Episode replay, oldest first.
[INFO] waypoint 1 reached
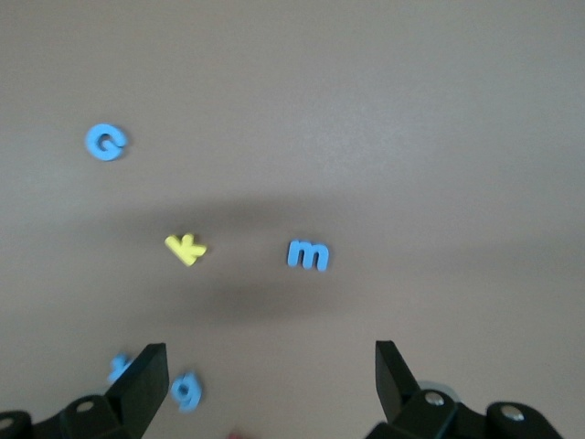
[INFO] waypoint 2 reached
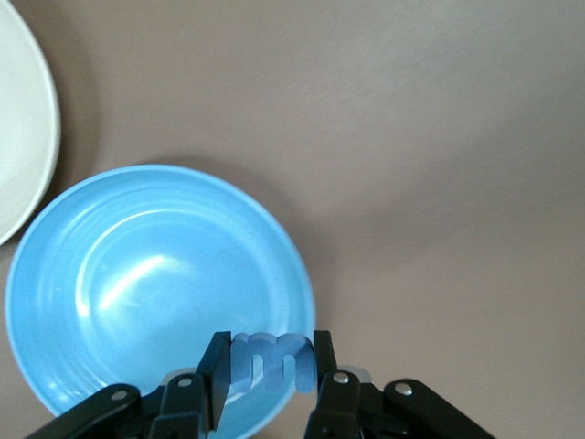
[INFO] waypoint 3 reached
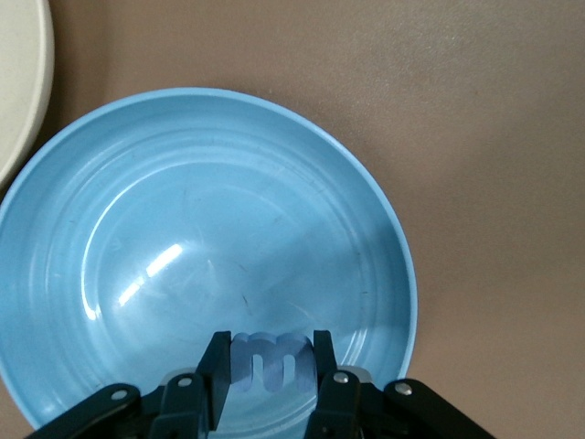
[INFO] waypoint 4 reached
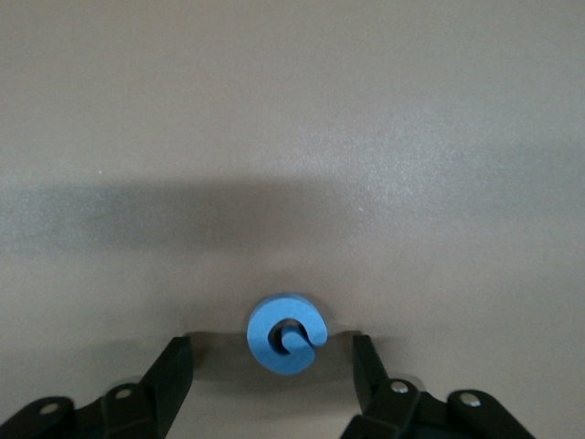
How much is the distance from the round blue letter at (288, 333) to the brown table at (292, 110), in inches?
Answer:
3.6 inches.
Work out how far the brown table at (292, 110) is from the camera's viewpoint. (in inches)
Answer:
5.7 inches.
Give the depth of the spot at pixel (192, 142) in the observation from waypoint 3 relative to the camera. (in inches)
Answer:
6.6 inches.
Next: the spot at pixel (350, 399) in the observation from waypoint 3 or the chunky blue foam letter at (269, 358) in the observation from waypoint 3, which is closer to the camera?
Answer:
The spot at pixel (350, 399) in the observation from waypoint 3.
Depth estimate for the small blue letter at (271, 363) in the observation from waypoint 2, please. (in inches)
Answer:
5.9 inches.
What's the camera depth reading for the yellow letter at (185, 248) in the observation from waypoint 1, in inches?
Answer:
12.8 inches.
